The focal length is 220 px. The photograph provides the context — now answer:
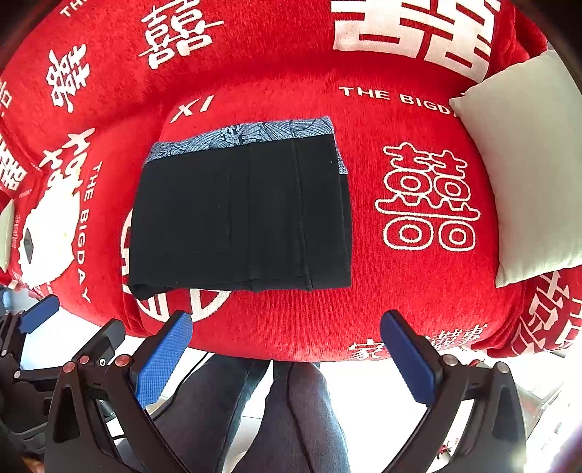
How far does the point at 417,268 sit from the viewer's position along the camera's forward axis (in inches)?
10.78

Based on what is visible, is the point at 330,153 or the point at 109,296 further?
the point at 109,296

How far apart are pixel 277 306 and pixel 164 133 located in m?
0.419

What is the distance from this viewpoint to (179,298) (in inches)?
13.15

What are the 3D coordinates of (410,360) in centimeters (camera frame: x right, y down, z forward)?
(5.4, 4.9, 7.8)

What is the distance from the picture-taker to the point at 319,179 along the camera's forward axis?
0.791 feet

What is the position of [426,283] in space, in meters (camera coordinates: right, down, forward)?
(0.199, 0.051, 0.272)

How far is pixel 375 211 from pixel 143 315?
1.402ft

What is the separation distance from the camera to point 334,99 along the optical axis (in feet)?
1.056

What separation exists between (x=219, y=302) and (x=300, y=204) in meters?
0.191

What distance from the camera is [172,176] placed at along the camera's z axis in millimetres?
263

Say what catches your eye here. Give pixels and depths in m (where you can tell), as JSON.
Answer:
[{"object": "pale cushion", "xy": [524, 174]}, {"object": "pants", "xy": [239, 218], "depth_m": 0.258}]

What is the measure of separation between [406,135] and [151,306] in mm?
525

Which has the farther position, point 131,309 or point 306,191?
point 131,309

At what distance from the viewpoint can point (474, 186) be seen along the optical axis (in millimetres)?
273

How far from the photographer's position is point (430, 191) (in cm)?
28.0

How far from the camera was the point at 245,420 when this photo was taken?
0.749 m
